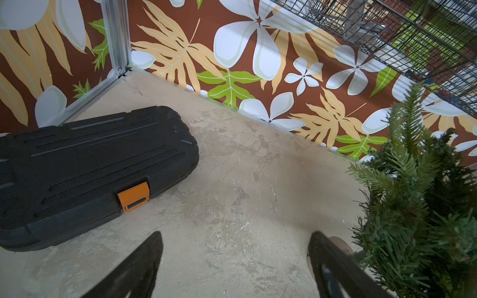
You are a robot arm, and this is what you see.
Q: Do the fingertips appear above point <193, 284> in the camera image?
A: Yep.
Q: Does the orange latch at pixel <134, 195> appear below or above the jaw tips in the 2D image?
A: The orange latch at pixel <134, 195> appears above the jaw tips in the 2D image.
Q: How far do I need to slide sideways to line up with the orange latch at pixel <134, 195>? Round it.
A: Maybe 14 cm to the left.
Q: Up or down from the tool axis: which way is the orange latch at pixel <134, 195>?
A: It's down in the gripper's frame.
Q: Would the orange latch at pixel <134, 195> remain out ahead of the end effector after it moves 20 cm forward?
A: Nope
